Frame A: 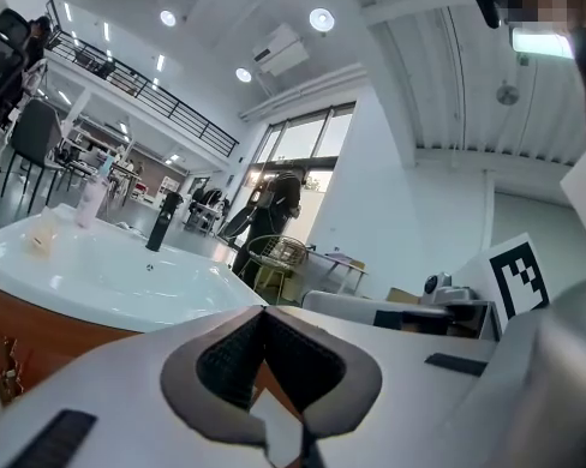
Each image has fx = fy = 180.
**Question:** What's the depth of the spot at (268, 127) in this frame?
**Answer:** 5.51 m

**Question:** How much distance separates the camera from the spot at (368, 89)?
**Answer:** 3.09 m

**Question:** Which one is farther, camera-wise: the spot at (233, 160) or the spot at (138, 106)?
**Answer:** The spot at (233, 160)

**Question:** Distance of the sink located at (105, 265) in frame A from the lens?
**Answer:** 0.29 m

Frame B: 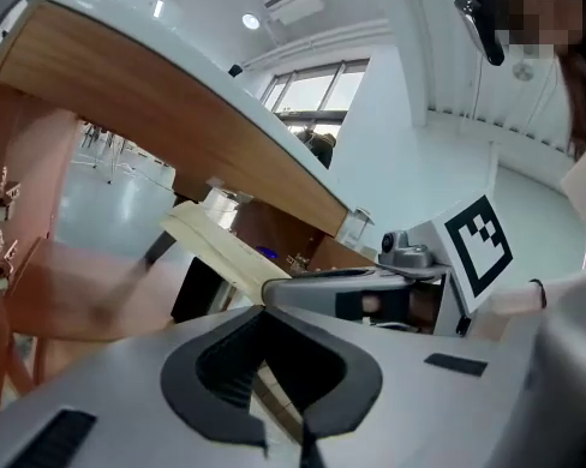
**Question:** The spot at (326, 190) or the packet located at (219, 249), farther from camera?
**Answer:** The spot at (326, 190)

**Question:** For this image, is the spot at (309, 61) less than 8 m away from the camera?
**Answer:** Yes

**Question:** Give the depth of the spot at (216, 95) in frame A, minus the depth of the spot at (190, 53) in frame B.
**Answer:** 4.78 m

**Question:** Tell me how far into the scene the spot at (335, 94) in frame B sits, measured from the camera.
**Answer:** 3.32 m

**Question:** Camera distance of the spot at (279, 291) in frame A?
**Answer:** 2.41 m

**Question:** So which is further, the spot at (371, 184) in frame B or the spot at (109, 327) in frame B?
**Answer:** The spot at (371, 184) in frame B

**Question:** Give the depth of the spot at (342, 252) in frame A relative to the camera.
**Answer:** 2.56 m

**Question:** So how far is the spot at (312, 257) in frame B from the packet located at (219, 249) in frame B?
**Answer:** 0.30 m

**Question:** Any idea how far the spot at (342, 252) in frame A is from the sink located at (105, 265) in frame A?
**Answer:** 2.54 m

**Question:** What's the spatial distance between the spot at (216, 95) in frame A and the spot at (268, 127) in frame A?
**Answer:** 2.23 m

